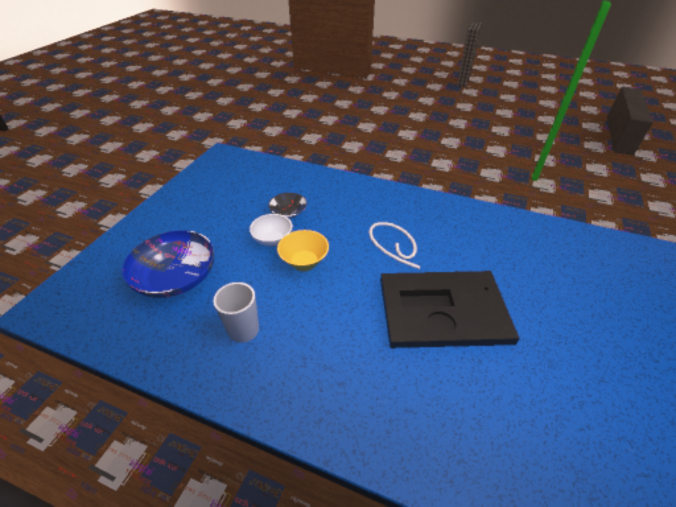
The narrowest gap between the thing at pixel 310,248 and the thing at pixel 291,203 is 6.9 centimeters.
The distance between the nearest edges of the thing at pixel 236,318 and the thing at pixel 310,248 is 10.1 centimeters.
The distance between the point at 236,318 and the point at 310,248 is 23.2 centimeters.
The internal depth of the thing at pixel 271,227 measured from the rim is 2.9 centimeters.
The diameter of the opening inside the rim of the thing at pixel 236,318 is 5.3 centimeters.
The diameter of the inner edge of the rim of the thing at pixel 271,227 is 7.6 centimeters.
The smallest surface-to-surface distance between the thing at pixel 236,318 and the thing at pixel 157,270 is 8.3 centimeters.
